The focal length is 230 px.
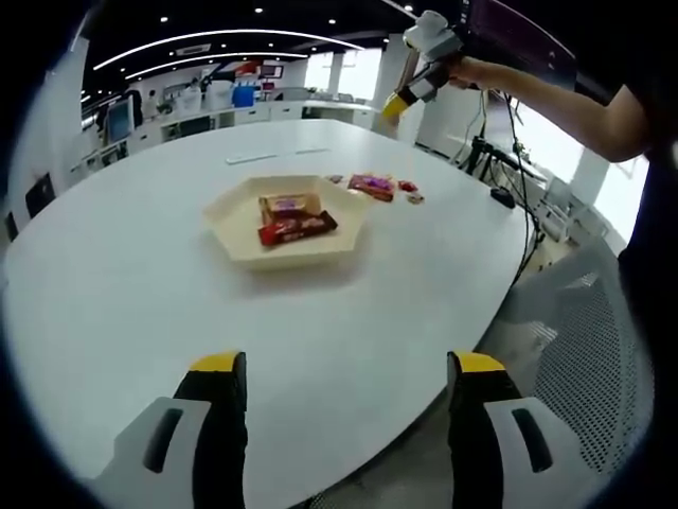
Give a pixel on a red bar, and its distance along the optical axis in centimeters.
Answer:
(296, 227), 24.9 centimeters

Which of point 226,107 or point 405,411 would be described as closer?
point 405,411

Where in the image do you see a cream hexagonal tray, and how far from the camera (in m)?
(234, 235), 0.246 m

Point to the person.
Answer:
(581, 115)

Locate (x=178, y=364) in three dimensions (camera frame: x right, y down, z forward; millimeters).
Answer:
(-134, 85, 130)

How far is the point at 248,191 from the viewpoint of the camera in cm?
30.4

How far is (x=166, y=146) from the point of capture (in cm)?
59.9

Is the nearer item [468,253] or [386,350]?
[386,350]

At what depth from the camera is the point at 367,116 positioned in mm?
2730

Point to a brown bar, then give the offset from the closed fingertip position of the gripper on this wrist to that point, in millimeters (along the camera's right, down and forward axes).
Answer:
(286, 202), offset (-70, -121, 145)

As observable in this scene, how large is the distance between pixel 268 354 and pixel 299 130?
0.838m

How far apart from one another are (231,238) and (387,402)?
233mm

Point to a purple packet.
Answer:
[371,186]

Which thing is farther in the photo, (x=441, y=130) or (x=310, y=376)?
(x=441, y=130)

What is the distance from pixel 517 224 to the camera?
0.445m

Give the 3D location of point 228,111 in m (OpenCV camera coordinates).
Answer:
(-1.257, -1.581, 1.804)

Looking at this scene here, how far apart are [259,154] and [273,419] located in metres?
0.561

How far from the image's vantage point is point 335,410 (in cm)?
13.2

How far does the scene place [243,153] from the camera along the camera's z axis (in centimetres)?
50.4

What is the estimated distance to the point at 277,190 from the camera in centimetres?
32.5

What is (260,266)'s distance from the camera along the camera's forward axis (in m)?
0.211

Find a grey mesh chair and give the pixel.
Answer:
(593, 351)

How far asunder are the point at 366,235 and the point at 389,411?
0.209 metres
